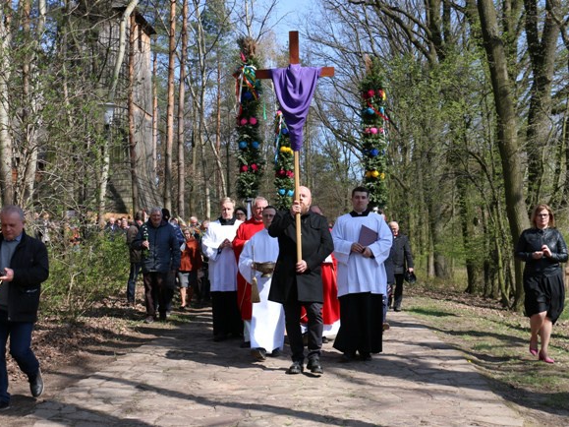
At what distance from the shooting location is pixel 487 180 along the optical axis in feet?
55.0

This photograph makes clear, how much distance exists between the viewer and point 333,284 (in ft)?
33.2

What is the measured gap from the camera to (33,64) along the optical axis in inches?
394

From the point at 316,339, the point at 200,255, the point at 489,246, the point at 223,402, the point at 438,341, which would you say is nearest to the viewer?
the point at 223,402

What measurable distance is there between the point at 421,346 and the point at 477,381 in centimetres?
228

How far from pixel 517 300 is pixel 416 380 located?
8.96m

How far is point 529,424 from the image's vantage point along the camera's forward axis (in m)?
5.72

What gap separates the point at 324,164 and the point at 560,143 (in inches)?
1291

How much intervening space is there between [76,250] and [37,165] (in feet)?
4.56

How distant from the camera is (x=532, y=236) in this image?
28.3ft

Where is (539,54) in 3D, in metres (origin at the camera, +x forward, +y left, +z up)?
(16.78, -6.22, 3.88)

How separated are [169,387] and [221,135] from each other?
121ft

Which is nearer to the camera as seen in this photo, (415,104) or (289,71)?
(289,71)

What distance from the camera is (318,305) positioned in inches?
303

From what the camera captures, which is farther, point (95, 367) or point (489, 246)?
point (489, 246)

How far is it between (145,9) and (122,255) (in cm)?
1361

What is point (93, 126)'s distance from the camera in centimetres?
1033

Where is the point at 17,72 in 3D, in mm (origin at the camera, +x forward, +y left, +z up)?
(9533, 3746, 1976)

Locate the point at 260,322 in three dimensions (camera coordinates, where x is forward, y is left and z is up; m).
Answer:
(8.38, 0.29, -1.33)

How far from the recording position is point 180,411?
238 inches

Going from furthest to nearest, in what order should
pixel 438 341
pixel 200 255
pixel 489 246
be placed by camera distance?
pixel 489 246
pixel 200 255
pixel 438 341

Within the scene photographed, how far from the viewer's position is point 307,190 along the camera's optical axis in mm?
8059

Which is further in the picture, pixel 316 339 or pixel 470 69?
pixel 470 69
